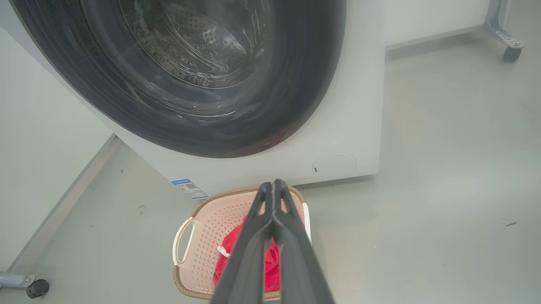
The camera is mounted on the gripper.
From this vantage point, how far off is the basket @ (203, 236)? Tell me briefly.

Looking through the camera, the basket @ (203, 236) is about 516mm away.

From this vantage point, how far off is the point at (478, 24)? Tell me briefly.

Looking through the camera, the point at (478, 24) is about 712mm away.

From this vantage point, how far off is the point at (472, 22)? Tell me briefly.

Looking through the camera, the point at (472, 22) is about 709mm away.

From this vantage point, how far off is the point at (74, 28)? Tell me briefly.

Looking through the camera, the point at (74, 28) is about 285mm away.

